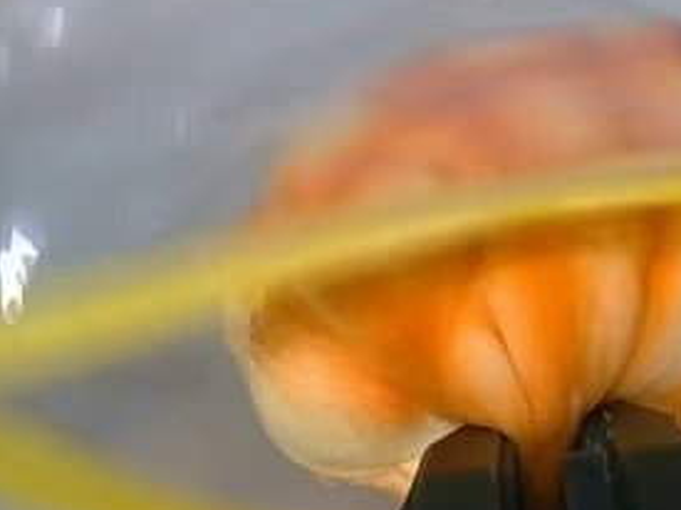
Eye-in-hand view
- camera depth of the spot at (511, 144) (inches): 3.9
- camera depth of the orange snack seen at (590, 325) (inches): 3.5
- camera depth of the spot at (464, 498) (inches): 3.0
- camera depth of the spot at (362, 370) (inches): 3.8
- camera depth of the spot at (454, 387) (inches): 3.5
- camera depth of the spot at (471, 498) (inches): 3.0
